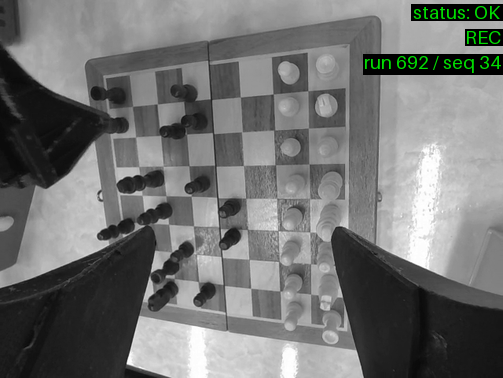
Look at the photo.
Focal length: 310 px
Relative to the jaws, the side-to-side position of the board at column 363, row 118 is 9.5 cm to the right.
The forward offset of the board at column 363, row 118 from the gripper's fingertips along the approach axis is 12.4 cm.
